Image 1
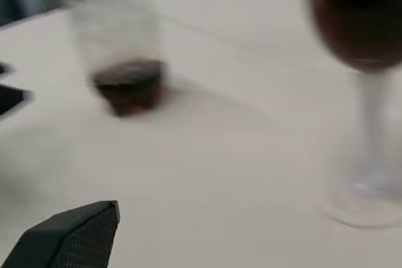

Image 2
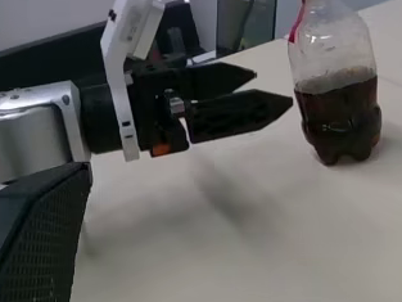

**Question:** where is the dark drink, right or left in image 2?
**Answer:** Right

